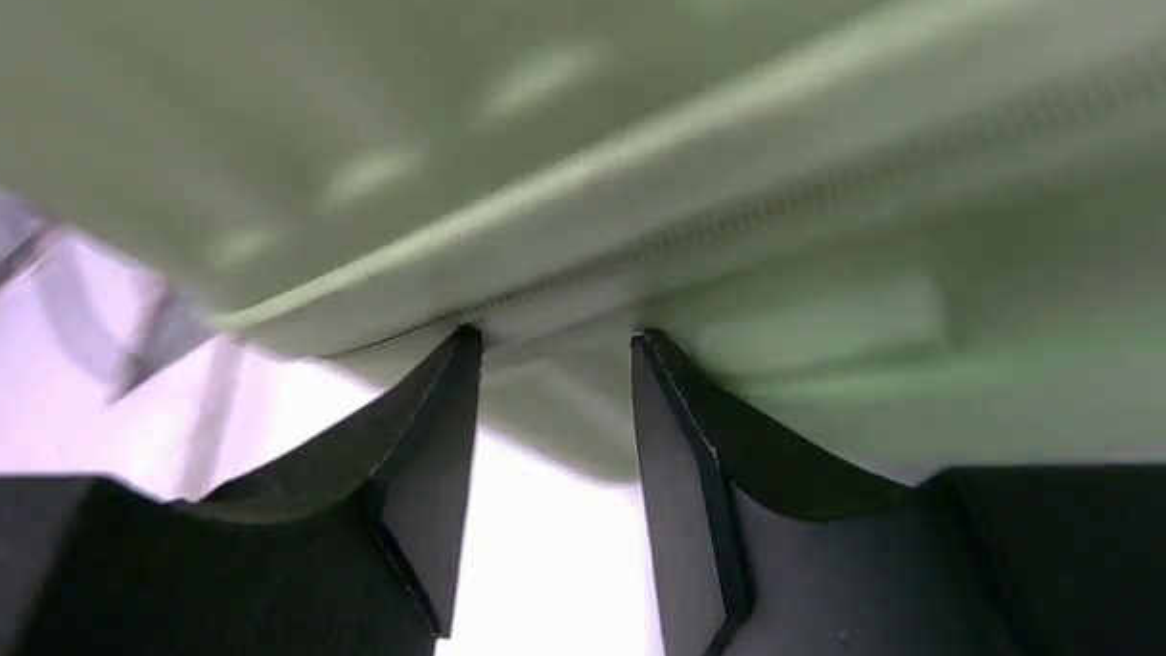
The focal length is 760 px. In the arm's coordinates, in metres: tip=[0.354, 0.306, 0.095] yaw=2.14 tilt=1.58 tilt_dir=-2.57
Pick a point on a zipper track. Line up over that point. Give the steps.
Zipper track: at (1082, 104)
Where the gripper would land: (552, 348)
Offset right in the picture: about 0.093 m
Offset up in the picture: about -0.011 m (measured parallel to the ground, though from here the point appears above the landing spot)
Picture right, in the arm's axes = (cos(yaw), sin(yaw)) = (cos(2.14), sin(2.14)) = (-0.539, 0.842)
Picture up, in the arm's axes = (-sin(yaw), cos(yaw)) = (-0.842, -0.539)
Move = offset right * picture right + offset up * picture up = 0.093 * (-0.539, 0.842) + (-0.011) * (-0.842, -0.539) = (-0.041, 0.084) m
Target = tip + move = (0.354, 0.306) + (-0.041, 0.084) = (0.313, 0.390) m
Distance to move = sqrt((-0.041)^2 + 0.084^2) = 0.093 m
Already lined up (within 0.02 m)? 0.093 >= 0.02, so no
